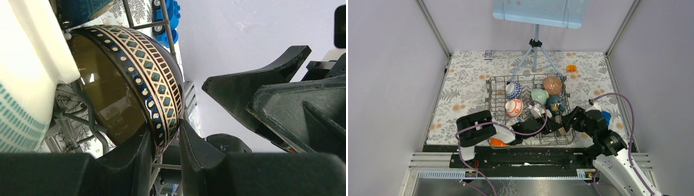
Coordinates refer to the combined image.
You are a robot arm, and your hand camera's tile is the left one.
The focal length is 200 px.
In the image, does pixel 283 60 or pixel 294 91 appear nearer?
pixel 294 91

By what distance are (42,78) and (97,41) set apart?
56 mm

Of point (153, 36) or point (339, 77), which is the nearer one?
point (339, 77)

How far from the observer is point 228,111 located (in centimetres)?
18.8

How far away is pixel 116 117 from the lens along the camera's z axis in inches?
6.87

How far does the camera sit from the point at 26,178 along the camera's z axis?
0.103ft

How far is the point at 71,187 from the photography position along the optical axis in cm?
3.1

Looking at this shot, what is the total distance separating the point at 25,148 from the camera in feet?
0.218

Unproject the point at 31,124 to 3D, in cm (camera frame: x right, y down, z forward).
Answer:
(-4.7, 0.9, 6.6)

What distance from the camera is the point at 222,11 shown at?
52.4 centimetres

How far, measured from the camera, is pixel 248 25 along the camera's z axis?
1.708 ft

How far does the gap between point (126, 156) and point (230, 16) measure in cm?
52.9

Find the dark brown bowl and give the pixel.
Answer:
[124,89]

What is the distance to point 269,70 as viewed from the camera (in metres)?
0.188

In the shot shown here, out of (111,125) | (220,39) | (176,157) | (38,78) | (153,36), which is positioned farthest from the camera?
(220,39)

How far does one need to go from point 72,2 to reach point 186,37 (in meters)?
0.501

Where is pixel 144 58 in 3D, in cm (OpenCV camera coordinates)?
(-1.7, -2.4, 12.2)

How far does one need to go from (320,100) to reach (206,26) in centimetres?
47.3
